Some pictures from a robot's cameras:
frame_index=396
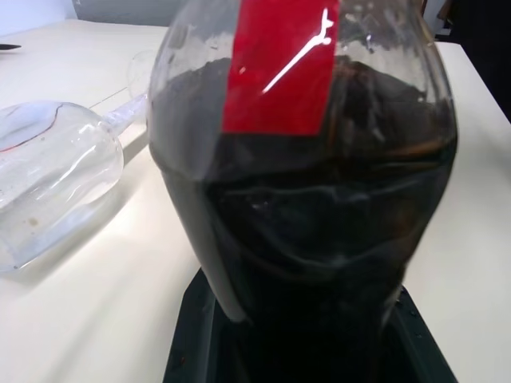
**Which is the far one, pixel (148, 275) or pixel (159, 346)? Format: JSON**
{"estimate": "pixel (148, 275)"}

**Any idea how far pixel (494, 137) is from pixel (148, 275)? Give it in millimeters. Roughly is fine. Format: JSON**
{"estimate_mm": 279}

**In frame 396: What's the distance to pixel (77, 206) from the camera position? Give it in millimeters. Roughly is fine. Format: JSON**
{"estimate_mm": 177}

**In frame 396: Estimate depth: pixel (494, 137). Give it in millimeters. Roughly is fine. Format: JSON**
{"estimate_mm": 253}

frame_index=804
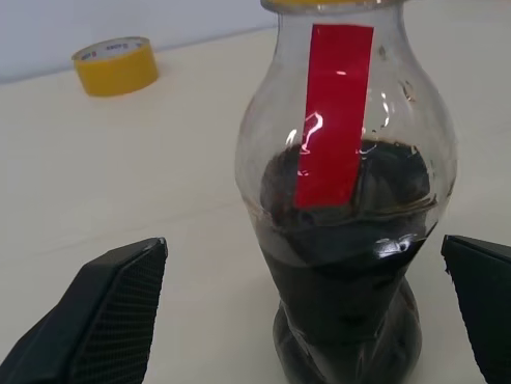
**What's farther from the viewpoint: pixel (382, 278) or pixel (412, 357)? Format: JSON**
{"estimate": "pixel (412, 357)"}

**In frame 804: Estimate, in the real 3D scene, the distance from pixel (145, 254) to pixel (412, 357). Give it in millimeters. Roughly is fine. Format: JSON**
{"estimate_mm": 94}

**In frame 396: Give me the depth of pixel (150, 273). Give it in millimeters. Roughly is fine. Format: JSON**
{"estimate_mm": 156}

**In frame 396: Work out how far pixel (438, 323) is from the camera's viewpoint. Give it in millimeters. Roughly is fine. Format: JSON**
{"estimate_mm": 134}

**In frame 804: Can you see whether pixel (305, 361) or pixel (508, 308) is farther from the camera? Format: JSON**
{"estimate": "pixel (305, 361)"}

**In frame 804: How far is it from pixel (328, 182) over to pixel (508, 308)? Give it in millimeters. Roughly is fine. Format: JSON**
{"estimate_mm": 41}

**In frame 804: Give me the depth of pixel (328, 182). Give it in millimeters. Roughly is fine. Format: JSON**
{"estimate_mm": 83}

